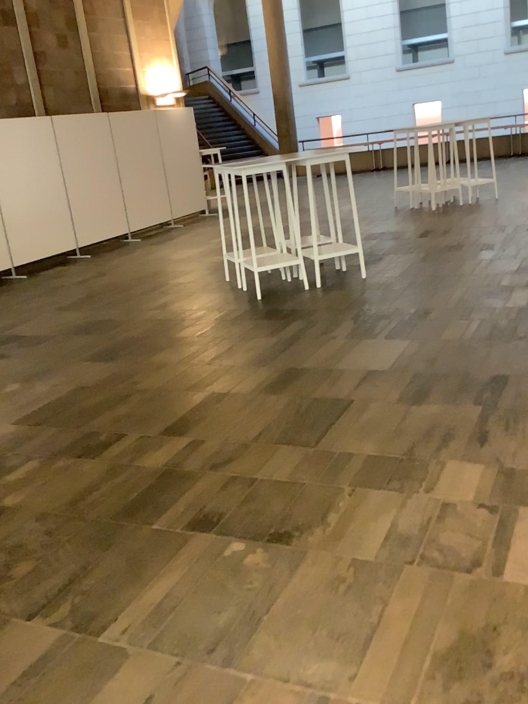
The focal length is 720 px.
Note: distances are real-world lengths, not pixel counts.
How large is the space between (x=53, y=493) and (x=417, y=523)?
1611 millimetres

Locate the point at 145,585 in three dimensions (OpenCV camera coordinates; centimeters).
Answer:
(-41, 80, 254)

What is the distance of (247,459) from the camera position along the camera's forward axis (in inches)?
132

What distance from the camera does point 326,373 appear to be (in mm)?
4307

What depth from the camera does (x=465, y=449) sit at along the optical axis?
3182mm

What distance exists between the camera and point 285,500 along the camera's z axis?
9.74 ft

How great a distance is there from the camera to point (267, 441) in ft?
11.5

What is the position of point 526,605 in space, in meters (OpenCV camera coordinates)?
(0.79, 0.76, 2.19)

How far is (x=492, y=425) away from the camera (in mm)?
3375

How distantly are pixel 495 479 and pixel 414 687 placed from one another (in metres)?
1.15

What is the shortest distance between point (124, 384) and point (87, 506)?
1.50 m

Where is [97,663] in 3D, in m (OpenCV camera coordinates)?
(-0.49, 0.92, 2.20)

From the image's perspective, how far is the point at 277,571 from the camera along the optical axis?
252 centimetres

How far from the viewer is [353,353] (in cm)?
460

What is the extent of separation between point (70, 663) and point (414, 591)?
107 cm

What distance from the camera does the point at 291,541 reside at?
2.68m
